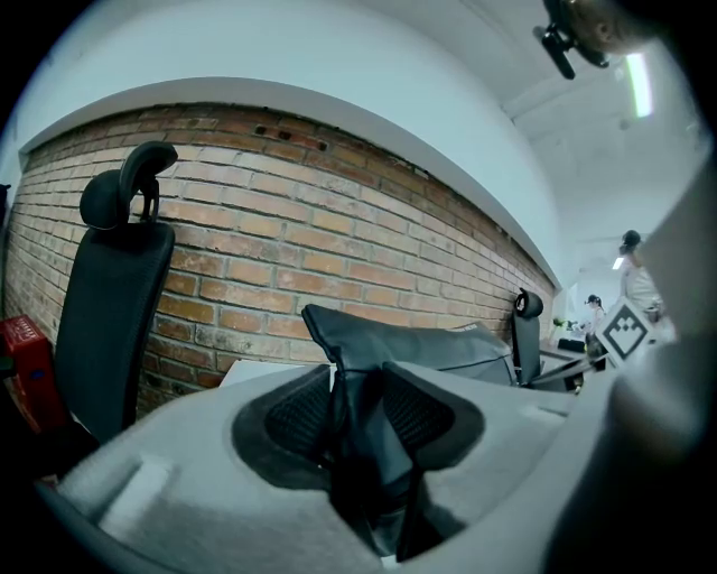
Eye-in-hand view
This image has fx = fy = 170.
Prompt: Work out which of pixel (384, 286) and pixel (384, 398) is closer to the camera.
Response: pixel (384, 398)

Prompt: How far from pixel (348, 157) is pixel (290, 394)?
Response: 57.6 cm

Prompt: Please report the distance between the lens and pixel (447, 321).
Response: 59.7 cm

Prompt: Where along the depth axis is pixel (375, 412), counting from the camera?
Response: 8.9 cm

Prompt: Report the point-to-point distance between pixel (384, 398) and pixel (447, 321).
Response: 60.6 cm

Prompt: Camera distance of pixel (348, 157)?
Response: 44.2 cm

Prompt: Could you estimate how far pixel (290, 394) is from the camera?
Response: 6.1 cm

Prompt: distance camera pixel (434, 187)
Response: 56.7 cm

